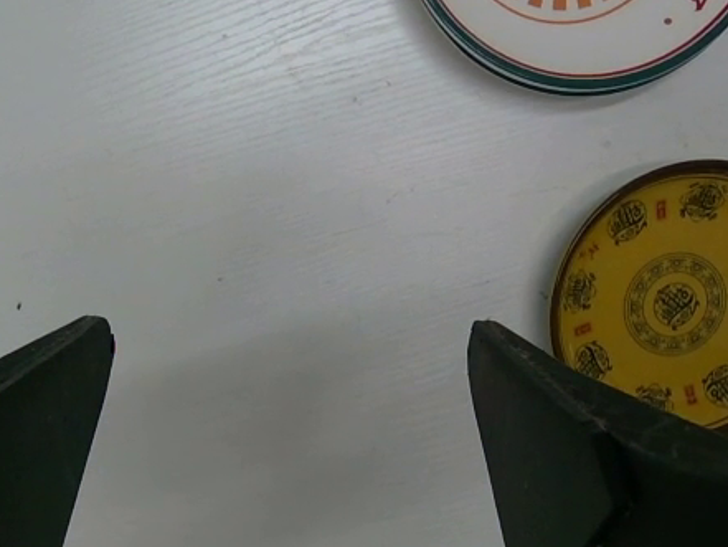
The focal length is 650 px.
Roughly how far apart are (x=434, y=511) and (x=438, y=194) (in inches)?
6.97

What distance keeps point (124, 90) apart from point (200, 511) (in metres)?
0.232

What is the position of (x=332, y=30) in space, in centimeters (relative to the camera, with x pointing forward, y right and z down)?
(32.3, -1.6, -12.2)

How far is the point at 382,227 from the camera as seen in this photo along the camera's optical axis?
13.44 inches

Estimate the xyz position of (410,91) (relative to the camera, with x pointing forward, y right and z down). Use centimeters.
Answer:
(33.1, 2.3, -9.3)

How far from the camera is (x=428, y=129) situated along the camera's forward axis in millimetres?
335

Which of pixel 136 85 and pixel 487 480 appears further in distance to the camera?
pixel 487 480

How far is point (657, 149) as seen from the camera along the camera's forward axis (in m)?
0.347

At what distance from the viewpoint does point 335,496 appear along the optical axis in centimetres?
36.4

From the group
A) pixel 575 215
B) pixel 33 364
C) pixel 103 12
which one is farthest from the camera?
pixel 575 215

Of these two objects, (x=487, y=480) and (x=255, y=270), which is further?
(x=487, y=480)

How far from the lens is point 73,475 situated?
0.126 m

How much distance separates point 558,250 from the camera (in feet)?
1.152

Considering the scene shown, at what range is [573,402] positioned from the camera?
97 millimetres

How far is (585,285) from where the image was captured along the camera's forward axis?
34.3 cm

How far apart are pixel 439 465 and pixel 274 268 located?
143mm

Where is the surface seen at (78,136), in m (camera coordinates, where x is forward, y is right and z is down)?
(0.321, -0.147, -0.071)

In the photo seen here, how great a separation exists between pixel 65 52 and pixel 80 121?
3.5 centimetres

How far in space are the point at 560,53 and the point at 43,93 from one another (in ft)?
0.841

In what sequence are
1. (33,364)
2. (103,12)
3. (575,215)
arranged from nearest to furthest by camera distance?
(33,364), (103,12), (575,215)

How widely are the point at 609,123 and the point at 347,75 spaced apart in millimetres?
138

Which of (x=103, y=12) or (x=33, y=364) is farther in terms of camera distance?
(x=103, y=12)

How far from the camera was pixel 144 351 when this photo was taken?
1.121 ft
